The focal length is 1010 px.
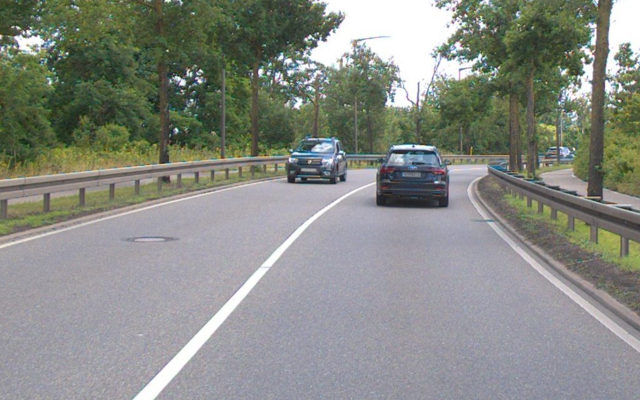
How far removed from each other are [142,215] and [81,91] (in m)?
40.6

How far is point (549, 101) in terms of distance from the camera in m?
51.7

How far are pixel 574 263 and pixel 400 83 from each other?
55.4 metres

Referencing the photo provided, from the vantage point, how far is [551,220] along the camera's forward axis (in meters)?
19.1

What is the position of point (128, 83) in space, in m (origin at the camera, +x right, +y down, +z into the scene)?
(-11.22, -6.58, 61.11)

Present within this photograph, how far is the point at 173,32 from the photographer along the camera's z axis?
30.4m

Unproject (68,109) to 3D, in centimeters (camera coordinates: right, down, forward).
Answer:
(-1567, -546, 6548)

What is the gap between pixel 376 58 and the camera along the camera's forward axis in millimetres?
65058

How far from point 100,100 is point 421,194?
3718 cm

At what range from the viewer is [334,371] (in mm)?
7084

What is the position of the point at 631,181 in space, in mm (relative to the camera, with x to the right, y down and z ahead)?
(9121, -489, 29029)

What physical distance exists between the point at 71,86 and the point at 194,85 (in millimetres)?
11565

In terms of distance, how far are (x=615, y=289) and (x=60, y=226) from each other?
10364mm

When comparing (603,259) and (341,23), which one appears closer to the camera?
(603,259)

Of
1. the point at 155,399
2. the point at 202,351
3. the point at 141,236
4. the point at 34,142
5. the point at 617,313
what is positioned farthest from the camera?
the point at 34,142

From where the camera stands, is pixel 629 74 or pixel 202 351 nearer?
pixel 202 351

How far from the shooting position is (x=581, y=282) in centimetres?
1110

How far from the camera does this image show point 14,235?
15694 millimetres

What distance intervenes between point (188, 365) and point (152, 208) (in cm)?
1563

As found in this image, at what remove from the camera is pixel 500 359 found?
7413 mm

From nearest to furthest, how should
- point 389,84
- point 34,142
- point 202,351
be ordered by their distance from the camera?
point 202,351 < point 34,142 < point 389,84

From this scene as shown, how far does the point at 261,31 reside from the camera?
1602 inches

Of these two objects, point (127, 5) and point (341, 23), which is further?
point (341, 23)
